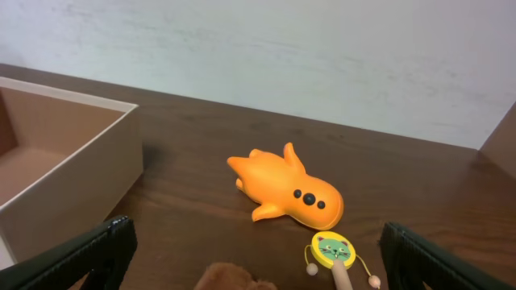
The distance separating the orange toy located at (291,193) from the fingertips is 0.21 meters.
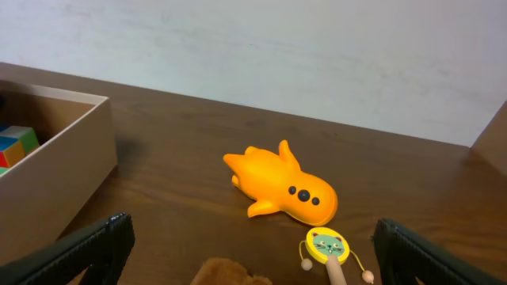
The distance separating the multicolour cube located at (18,138) from the fingertips is 0.34 meters.
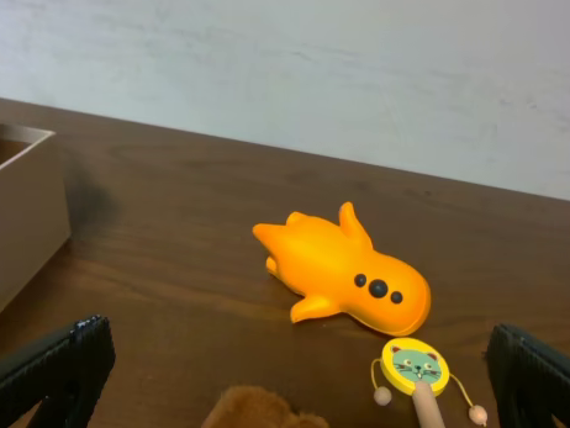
The distance separating the orange toy located at (351,279) from the fingertips is 0.21 meters.
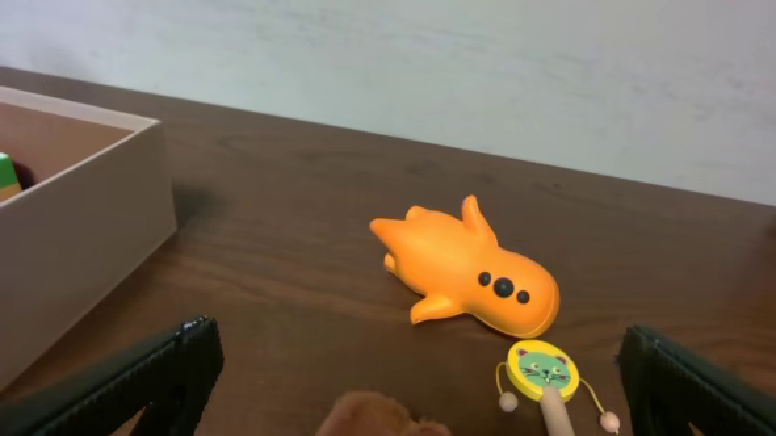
The distance separating the brown plush toy located at (365,415) from the fingertips is 0.11 meters.
